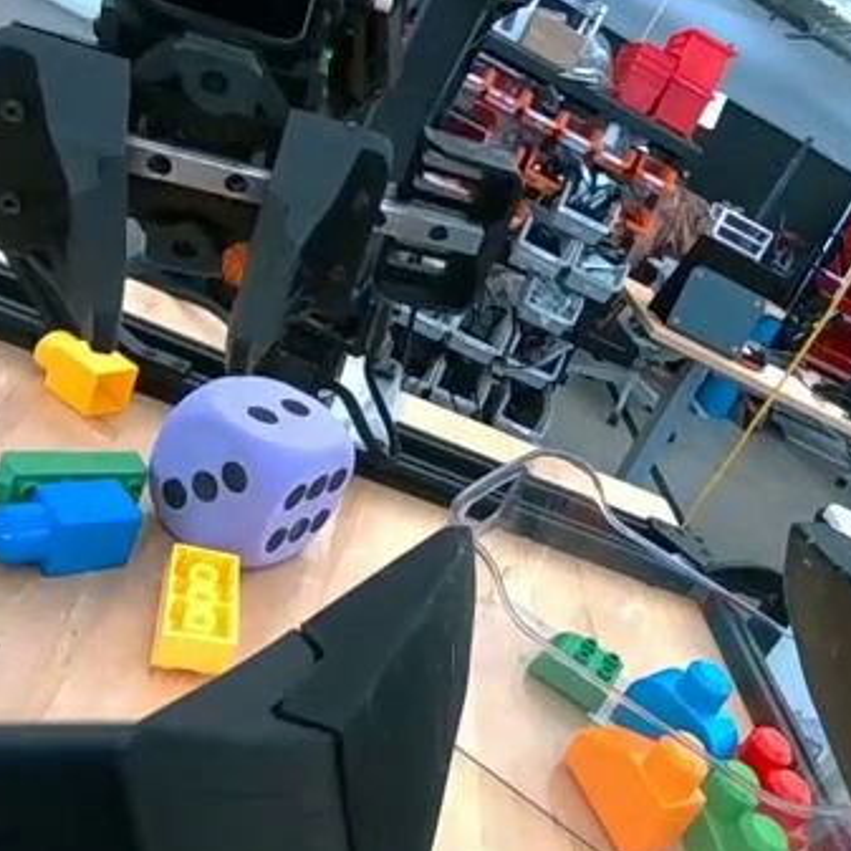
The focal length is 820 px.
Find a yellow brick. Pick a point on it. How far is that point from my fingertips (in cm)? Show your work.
Where the fingertips would meet: pixel (628, 553), depth ≈ 10.9 cm
Yellow brick: pixel (198, 604), depth ≈ 37.3 cm
Forward = object depth − fingertip depth = 37.3 − 10.9 = 26.4 cm
Right of the fingertips ≈ -17.3 cm
Down from the fingertips ≈ 6.9 cm
Distance = √(forward² + right² + down²) = √(26.4² + (-17.3)² + 6.9²) = 32.3 cm
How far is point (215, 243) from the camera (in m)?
0.25
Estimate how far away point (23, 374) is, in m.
0.51
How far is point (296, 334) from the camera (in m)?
0.56
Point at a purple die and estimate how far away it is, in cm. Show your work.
Location: (256, 470)
Opposite edges: (163, 427), (335, 513)
Apparent size = √((335 − 163)² + (513 − 427)²) = 192 px
Physical size ≈ 10.2 cm
Distance from the camera = focal length × physical size ÷ apparent size = 820 × 10.2 ÷ 192 = 43.6 cm
